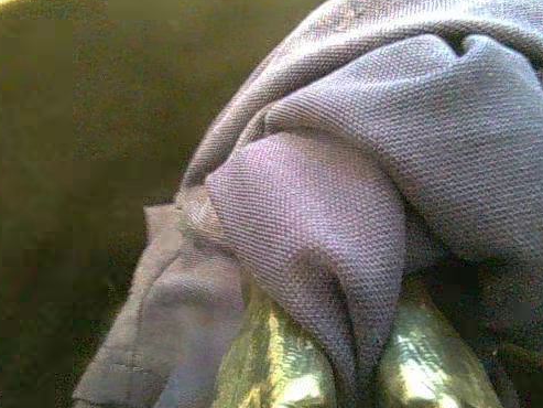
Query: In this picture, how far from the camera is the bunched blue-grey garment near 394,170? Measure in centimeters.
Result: 6.7 cm
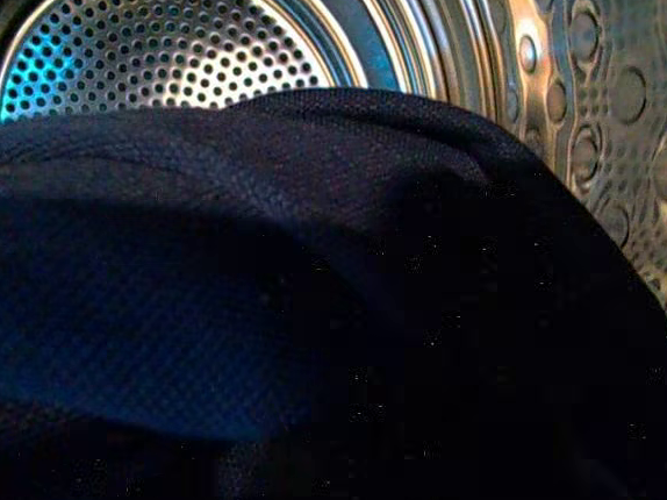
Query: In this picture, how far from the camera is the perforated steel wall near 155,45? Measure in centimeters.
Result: 42.3 cm
